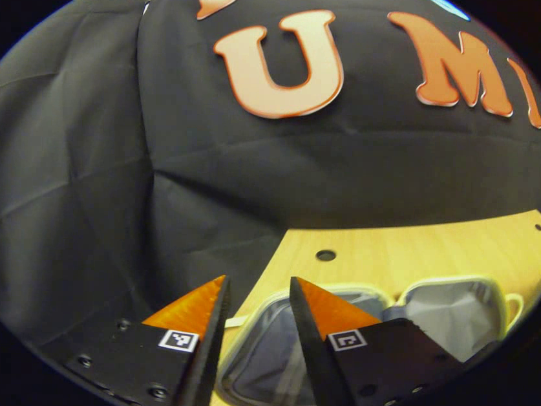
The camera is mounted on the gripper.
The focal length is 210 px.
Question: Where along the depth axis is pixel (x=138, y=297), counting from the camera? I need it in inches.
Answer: roughly 21 inches

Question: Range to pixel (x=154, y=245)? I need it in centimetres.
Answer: roughly 63 centimetres

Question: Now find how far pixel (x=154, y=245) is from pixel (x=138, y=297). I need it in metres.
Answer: roughly 0.23 metres

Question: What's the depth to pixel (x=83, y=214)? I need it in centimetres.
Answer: roughly 41 centimetres

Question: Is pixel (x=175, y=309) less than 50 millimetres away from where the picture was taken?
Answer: no

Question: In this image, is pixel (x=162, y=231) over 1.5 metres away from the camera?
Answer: no

